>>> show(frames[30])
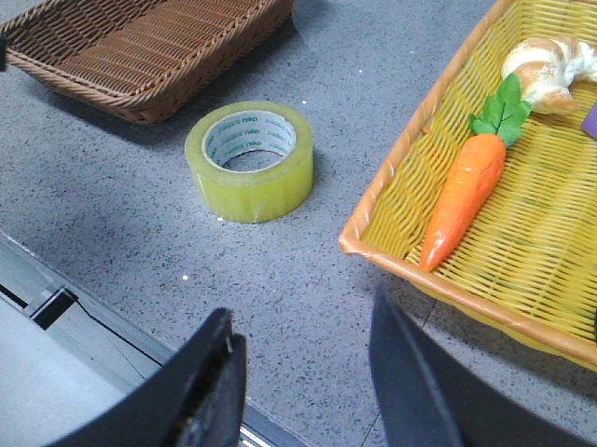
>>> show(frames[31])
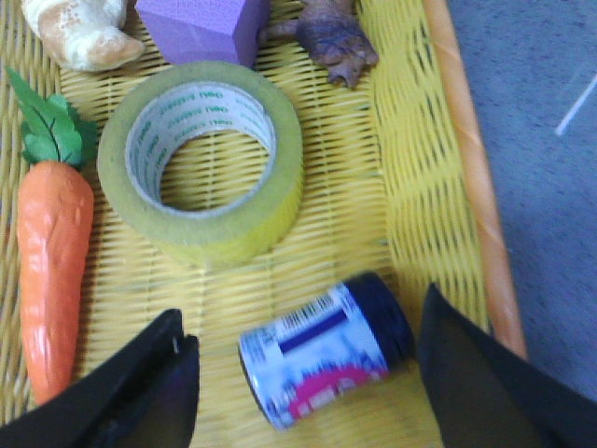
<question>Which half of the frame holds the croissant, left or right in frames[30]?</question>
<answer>Right</answer>
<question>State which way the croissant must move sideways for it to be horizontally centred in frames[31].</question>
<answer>Right</answer>
